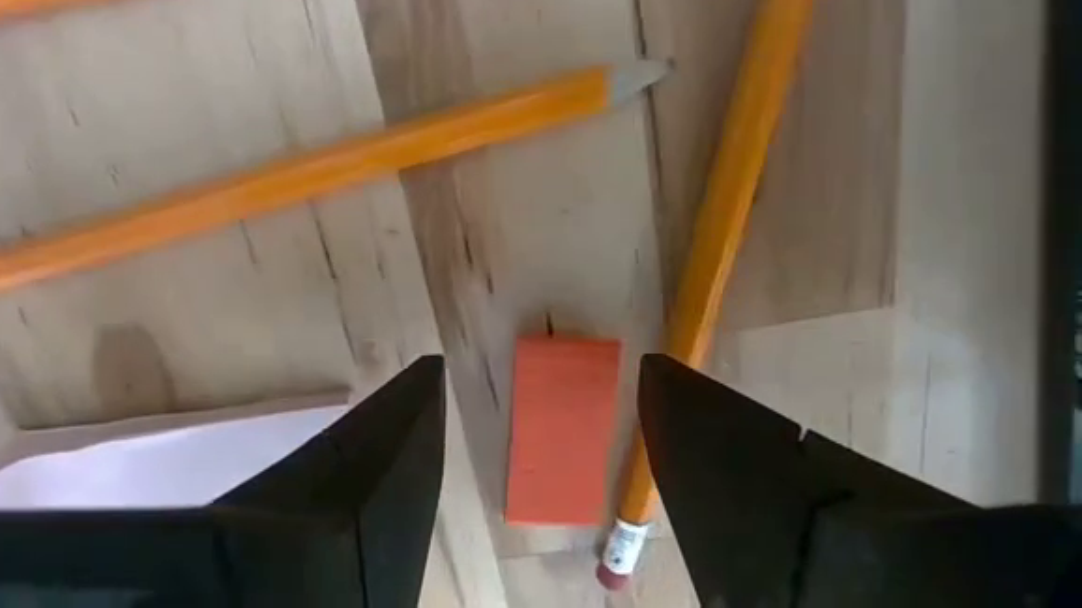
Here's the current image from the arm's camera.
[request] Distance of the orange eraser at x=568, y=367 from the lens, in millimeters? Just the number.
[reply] 119
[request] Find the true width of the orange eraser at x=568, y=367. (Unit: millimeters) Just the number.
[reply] 20
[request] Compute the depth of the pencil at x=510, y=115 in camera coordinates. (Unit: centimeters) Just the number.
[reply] 10.1
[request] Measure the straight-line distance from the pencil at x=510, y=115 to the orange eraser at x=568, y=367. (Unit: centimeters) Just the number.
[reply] 5.0
